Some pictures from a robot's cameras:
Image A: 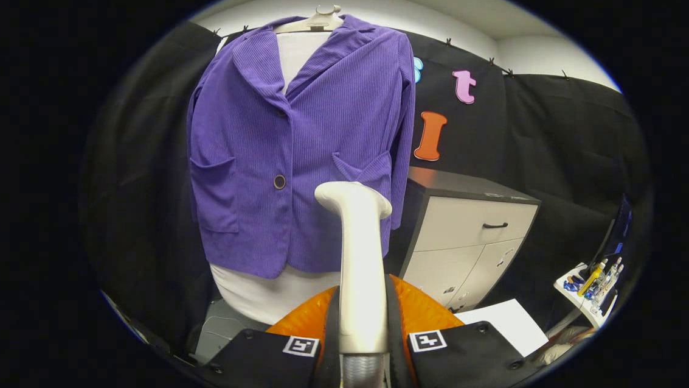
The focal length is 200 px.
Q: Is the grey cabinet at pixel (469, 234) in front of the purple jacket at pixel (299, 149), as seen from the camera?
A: No.
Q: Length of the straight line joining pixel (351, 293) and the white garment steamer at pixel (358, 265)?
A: ~2.4 cm.
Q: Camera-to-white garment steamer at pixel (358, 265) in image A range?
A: ~12.1 cm.
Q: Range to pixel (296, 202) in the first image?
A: ~31.2 cm.
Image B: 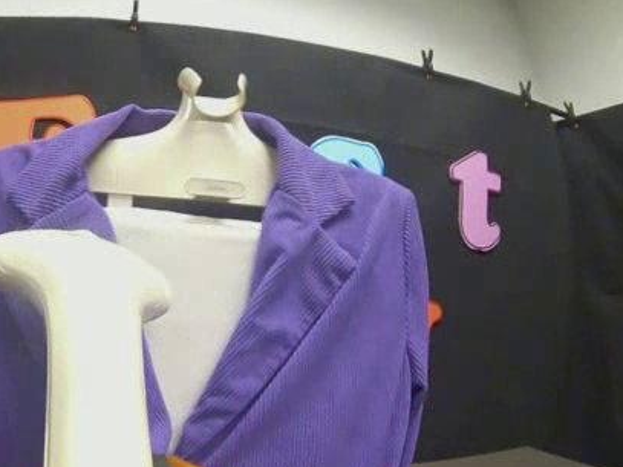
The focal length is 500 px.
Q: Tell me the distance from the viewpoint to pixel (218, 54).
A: ~117.8 cm.
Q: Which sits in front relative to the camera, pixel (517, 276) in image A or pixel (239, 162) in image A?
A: Pixel (239, 162) in image A.
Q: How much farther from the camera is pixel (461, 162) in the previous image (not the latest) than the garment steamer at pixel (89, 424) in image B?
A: 94.8 cm.
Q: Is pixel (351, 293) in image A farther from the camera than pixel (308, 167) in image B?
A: No.
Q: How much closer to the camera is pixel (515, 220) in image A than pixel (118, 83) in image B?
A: 59.0 cm.
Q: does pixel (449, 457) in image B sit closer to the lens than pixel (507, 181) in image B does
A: Yes.
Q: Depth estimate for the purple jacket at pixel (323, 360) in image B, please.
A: ~38.3 cm.
